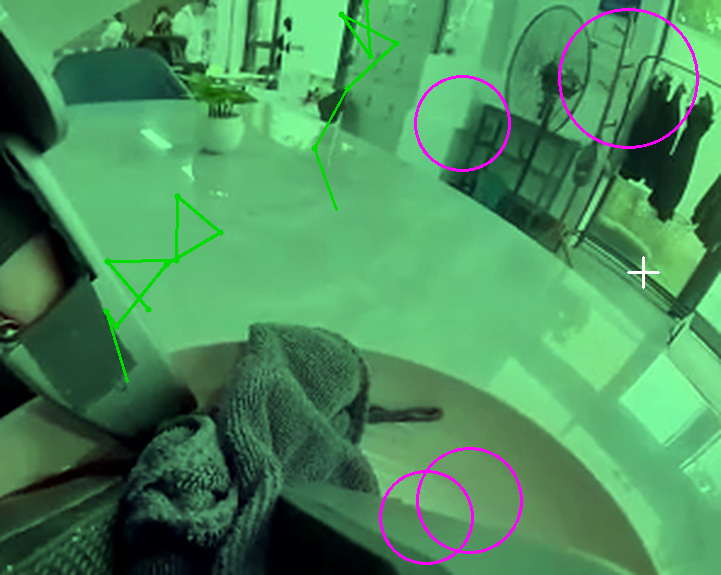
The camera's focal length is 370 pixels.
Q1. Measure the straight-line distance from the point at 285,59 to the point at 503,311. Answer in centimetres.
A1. 609 cm

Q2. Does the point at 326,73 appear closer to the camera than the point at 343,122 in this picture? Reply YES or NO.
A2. NO

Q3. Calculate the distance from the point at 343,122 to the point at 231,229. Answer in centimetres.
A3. 398 cm

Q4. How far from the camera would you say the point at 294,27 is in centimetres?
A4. 485 cm

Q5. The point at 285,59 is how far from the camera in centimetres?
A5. 515 cm

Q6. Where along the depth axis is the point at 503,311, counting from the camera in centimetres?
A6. 29 cm

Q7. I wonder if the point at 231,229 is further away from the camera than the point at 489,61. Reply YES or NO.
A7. NO

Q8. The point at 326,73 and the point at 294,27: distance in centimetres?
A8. 104 cm

